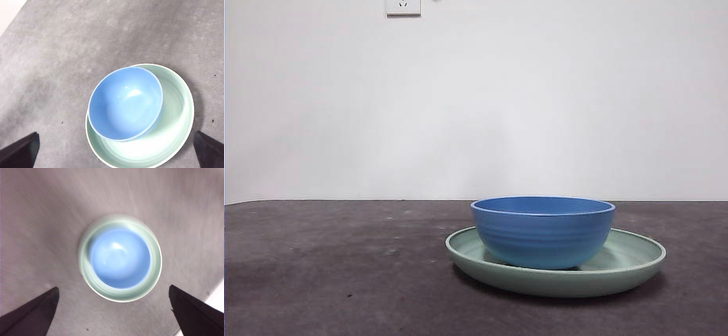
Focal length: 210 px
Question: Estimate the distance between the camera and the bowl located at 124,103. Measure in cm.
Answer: 40.9 centimeters

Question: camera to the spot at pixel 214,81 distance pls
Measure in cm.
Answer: 35.7 centimeters

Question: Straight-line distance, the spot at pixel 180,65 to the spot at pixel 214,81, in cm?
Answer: 6.9 centimeters

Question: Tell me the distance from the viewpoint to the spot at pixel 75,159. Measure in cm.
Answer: 40.3 centimeters

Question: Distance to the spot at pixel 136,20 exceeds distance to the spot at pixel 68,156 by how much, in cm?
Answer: 10.2 centimeters

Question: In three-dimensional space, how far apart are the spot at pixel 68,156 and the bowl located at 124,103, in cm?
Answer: 15.2 centimeters

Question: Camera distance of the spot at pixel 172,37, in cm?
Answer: 44.3 centimeters

